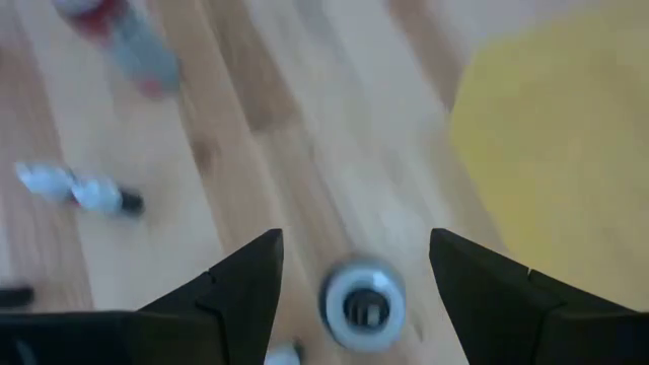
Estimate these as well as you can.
Q: So how far away from us is the pale cap located at (364, 300) in this picture? Roughly is fine.
A: 11 cm
Q: Which of the spot at (470, 151) and the spot at (110, 19) is at the greater distance from the camera?
A: The spot at (470, 151)
Q: Compute the depth of the spot at (177, 168) in camera coordinates. Roughly is fine.
A: 23 cm
Q: How far into the scene is the spot at (44, 294), counting from the camera? Roughly is fine.
A: 21 cm
